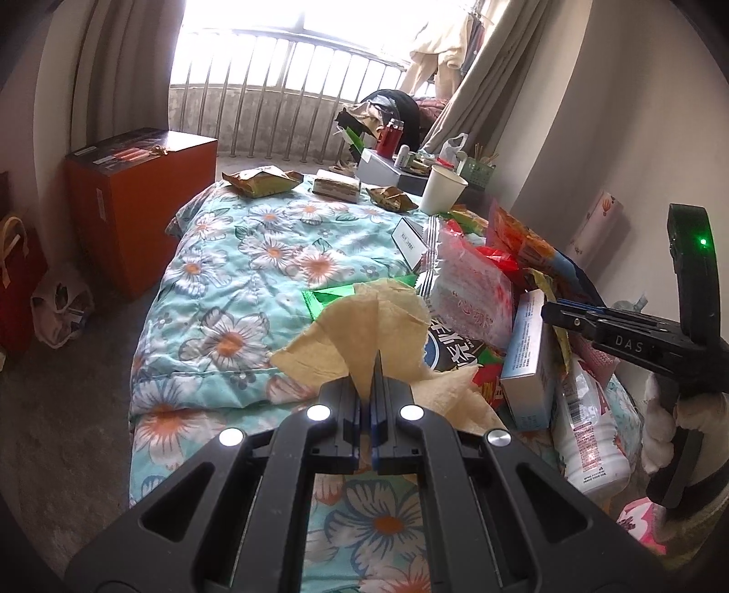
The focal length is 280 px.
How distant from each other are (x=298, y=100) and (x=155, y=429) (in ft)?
7.538

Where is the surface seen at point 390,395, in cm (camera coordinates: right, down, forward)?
(0.8, 3.5, 8.7)

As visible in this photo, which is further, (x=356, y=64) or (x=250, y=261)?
(x=356, y=64)

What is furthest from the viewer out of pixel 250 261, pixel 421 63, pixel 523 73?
pixel 421 63

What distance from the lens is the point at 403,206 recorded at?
0.458 metres

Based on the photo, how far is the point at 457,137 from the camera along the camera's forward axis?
122.1 cm

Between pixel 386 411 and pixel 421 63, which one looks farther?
pixel 421 63

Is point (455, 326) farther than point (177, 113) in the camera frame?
No

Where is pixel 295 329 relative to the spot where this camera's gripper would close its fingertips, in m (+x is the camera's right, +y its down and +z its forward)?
(-0.055, -0.004, 0.080)

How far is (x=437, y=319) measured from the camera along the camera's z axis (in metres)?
0.205

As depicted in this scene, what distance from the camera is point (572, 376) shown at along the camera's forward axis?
211mm

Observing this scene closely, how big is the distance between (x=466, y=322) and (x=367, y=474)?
0.129 m

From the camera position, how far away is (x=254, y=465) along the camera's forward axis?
2.40 inches

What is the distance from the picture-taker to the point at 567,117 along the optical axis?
0.962m

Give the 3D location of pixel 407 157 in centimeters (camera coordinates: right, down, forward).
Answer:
(17.8, -57.3, 111.3)

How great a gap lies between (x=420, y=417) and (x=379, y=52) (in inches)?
99.44

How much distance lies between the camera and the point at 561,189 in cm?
134.2

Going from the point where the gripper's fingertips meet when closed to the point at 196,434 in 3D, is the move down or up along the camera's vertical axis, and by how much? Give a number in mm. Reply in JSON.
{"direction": "down", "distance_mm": 53}

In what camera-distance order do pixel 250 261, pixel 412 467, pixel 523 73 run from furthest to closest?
pixel 523 73, pixel 250 261, pixel 412 467

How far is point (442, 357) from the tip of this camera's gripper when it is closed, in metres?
0.075

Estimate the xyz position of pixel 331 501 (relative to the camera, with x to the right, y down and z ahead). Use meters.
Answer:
(-0.021, 0.122, 0.127)

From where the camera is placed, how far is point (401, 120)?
4.480ft

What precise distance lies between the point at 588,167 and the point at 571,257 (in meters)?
0.669

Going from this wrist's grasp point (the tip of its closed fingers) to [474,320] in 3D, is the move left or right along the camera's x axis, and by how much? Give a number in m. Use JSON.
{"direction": "right", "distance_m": 0.083}

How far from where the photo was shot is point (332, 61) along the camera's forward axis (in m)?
1.611

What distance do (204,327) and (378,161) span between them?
1.159 metres

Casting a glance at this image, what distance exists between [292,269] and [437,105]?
1.756 metres
